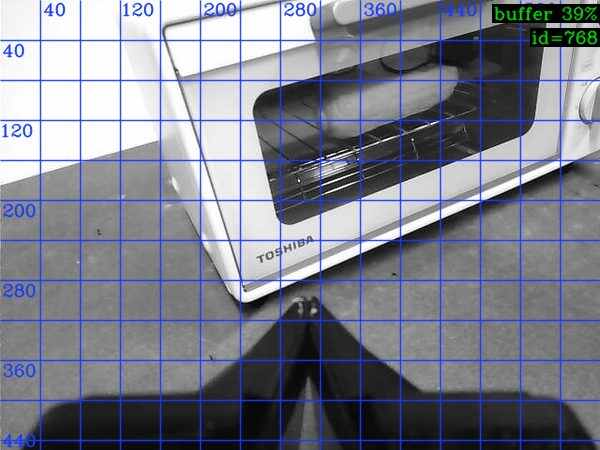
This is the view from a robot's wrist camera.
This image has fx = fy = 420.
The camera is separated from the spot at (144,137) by 0.708 metres.
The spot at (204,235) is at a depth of 0.306 metres.
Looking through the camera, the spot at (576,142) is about 0.366 metres away.
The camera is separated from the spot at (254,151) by 0.241 metres.
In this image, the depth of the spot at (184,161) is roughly 0.256 metres.
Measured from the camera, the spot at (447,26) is 0.257 metres away.
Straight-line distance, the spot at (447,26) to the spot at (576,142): 0.188 metres.
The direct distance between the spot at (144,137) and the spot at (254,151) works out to 0.535 metres.
